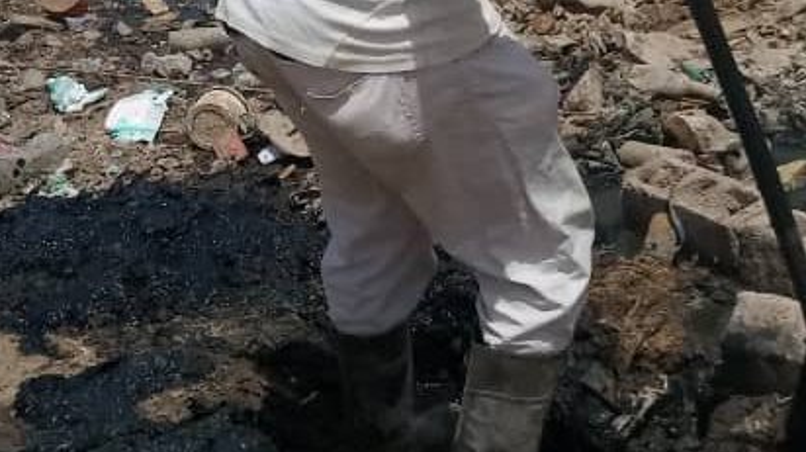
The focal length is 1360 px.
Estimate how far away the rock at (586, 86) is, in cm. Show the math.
Endpoints: (591, 64), (591, 115)
True size ≈ 17.1 cm
Size in the image = 115 − 64 = 51 px
Distance from the camera = focal length × true size ÷ size in the image = 1360 × 17.1 ÷ 51 = 456.0 cm
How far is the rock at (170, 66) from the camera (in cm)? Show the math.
Endpoints: (140, 64), (193, 66)
True size ≈ 21.0 cm
Size in the image = √((193 − 140)² + (66 − 64)²) = 53 px
Distance from the camera = focal length × true size ÷ size in the image = 1360 × 21.0 ÷ 53 = 538.9 cm
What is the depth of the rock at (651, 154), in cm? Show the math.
Endpoints: (616, 155), (693, 155)
True size ≈ 23.8 cm
Size in the image = 693 − 616 = 77 px
Distance from the camera = focal length × true size ÷ size in the image = 1360 × 23.8 ÷ 77 = 420.4 cm
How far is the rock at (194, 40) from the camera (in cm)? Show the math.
Endpoints: (167, 41), (228, 36)
True size ≈ 25.3 cm
Size in the image = √((228 − 167)² + (41 − 36)²) = 61 px
Distance from the camera = focal length × true size ÷ size in the image = 1360 × 25.3 ÷ 61 = 564.1 cm
